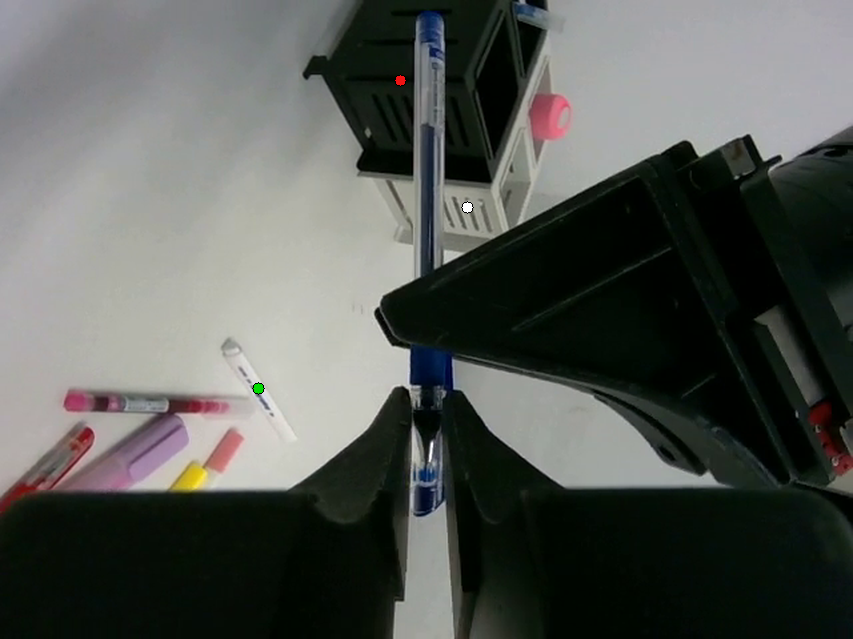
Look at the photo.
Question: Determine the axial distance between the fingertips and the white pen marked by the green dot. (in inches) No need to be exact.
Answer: 6 inches

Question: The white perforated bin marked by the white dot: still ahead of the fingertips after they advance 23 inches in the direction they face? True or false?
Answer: false

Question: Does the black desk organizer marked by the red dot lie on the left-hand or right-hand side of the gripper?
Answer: left

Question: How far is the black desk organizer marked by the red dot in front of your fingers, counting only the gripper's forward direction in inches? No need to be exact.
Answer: 12 inches

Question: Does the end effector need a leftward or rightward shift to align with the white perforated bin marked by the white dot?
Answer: right

